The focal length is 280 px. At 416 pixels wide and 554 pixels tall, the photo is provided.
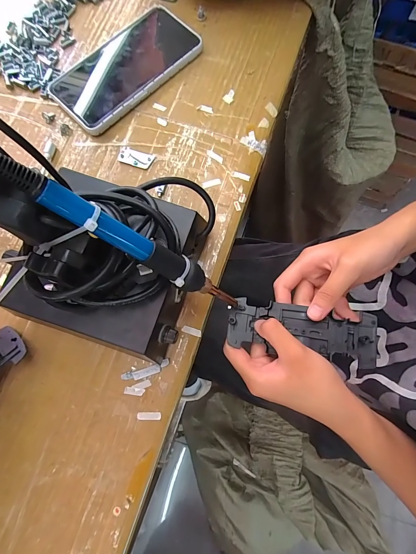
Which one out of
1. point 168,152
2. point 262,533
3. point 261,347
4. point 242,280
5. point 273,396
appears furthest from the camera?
point 262,533

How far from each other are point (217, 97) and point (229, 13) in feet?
0.38

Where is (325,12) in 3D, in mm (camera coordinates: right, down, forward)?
(144, -326, 345)

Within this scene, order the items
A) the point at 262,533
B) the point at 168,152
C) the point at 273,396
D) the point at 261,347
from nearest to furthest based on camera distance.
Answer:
the point at 273,396 < the point at 261,347 < the point at 168,152 < the point at 262,533

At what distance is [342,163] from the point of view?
21.43 inches

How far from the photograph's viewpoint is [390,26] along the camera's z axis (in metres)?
0.64

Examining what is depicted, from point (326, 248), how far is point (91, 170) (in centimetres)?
24.8

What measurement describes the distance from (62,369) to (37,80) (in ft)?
1.02

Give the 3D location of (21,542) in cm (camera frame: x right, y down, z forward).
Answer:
(-15.1, 21.5, 22.7)

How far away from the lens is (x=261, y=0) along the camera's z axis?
1.085ft

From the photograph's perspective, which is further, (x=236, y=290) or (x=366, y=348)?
(x=236, y=290)

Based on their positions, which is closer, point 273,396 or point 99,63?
point 273,396

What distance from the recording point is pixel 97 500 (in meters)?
0.23

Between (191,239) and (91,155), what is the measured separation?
154 millimetres

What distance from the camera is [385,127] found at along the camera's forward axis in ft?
2.01

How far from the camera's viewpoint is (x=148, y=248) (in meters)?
0.18

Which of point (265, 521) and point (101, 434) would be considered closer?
point (101, 434)

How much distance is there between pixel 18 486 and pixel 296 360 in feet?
0.83

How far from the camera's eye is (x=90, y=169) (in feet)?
0.97

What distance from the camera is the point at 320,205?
667 millimetres

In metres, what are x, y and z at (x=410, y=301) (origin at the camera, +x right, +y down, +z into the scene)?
(0.215, 0.026, 0.298)

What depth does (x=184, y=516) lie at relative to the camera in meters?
0.95

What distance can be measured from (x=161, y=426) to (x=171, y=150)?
0.887 ft
